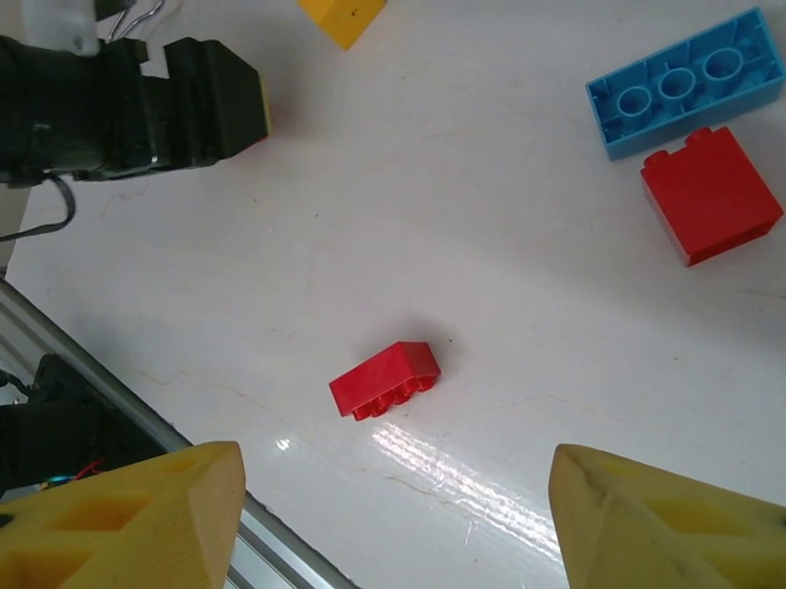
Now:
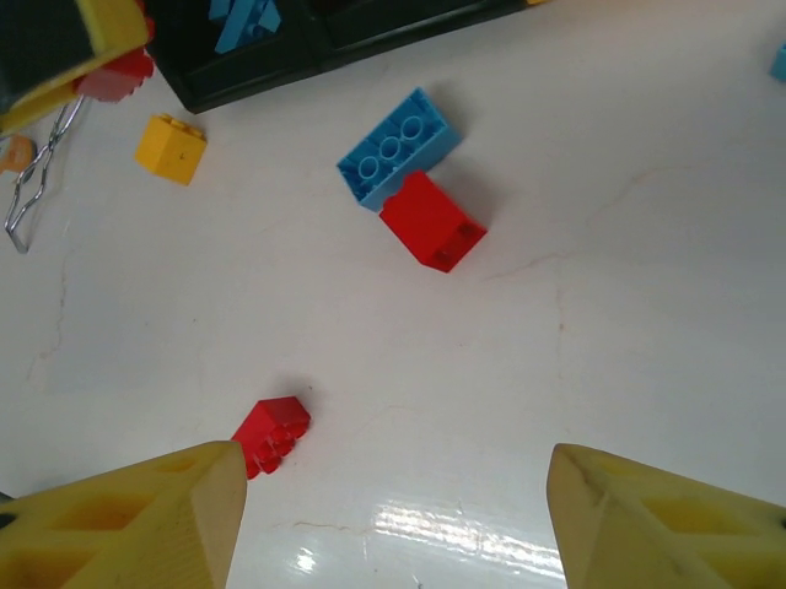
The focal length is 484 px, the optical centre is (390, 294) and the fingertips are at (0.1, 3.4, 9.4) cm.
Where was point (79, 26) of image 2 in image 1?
out of view
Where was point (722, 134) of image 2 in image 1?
out of view
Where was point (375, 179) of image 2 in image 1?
[639, 120]
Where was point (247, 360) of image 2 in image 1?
[376, 281]
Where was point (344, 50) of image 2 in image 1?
out of view
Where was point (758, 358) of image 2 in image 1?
out of view
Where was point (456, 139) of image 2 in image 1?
[775, 93]
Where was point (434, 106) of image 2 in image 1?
[772, 41]
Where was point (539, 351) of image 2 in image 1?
out of view
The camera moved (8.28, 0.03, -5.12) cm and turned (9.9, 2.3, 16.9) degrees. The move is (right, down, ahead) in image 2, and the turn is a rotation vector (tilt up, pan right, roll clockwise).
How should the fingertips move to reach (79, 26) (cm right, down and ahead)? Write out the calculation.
Same point in image 1: out of view, so can't triangulate
Depth ≈ 17.1 cm
Right of the camera ≈ -11.1 cm
Down from the camera ≈ -9.6 cm
From the fingertips = (right, down, depth) − fingertips = (-11.1, -9.6, 17.1) − (0.1, 3.4, 9.4) = (-11.2, -13.0, 7.7) cm
Would the fingertips close on that exact spot? no
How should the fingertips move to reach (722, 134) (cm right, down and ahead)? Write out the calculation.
Same point in image 1: out of view, so can't triangulate
Depth ≈ 20.4 cm
Right of the camera ≈ 14.2 cm
Down from the camera ≈ -6.8 cm
From the fingertips = (right, down, depth) − fingertips = (14.2, -6.8, 20.4) − (0.1, 3.4, 9.4) = (14.1, -10.2, 11.0) cm
Would the fingertips close on that exact spot? no
